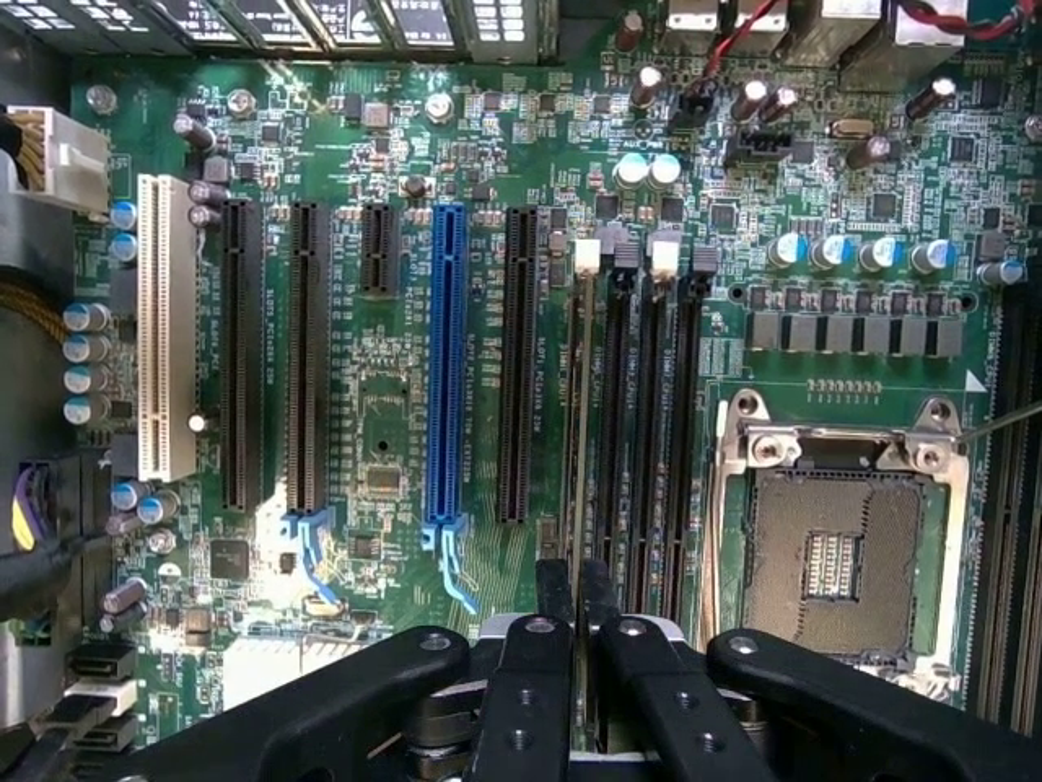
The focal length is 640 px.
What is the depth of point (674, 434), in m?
0.186
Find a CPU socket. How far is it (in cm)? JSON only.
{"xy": [836, 554], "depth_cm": 18.8}
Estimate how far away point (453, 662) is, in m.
0.099
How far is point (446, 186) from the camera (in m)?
0.184
